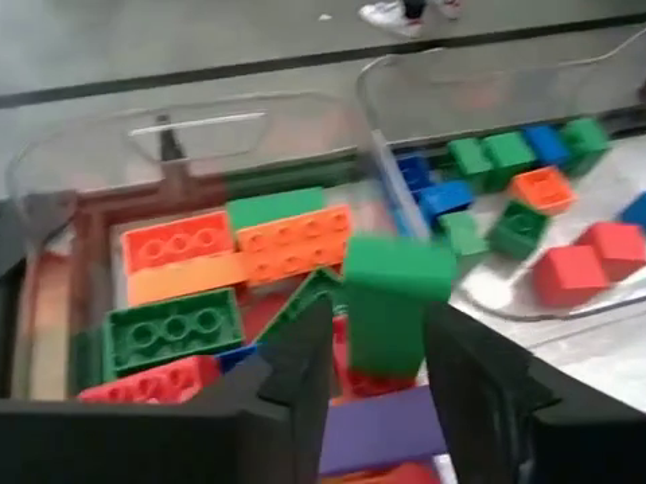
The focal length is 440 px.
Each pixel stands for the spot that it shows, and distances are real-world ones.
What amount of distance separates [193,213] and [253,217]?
5.8 cm

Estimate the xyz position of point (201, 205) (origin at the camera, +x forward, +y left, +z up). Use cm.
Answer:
(29.8, 8.3, 2.5)

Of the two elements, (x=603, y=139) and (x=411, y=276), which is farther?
(x=603, y=139)

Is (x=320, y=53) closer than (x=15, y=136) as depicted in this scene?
No

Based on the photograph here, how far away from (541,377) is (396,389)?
0.131m

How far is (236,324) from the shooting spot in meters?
0.230

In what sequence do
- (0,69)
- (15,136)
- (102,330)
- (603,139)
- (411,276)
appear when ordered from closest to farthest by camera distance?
(411,276) < (102,330) < (603,139) < (15,136) < (0,69)

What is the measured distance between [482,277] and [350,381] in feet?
0.492

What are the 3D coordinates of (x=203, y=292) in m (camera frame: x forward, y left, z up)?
(0.248, 0.068, -0.029)

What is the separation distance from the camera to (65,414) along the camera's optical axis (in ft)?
0.115

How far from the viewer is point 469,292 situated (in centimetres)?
29.5

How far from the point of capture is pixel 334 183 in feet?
1.072

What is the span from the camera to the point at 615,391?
0.869 feet

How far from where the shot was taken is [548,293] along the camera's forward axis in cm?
28.0

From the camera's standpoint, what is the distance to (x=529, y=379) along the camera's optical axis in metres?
0.065

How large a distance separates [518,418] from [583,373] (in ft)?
0.849

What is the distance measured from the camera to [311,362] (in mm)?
72

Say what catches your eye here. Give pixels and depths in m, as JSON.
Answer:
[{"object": "green block", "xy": [392, 299], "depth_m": 0.136}]
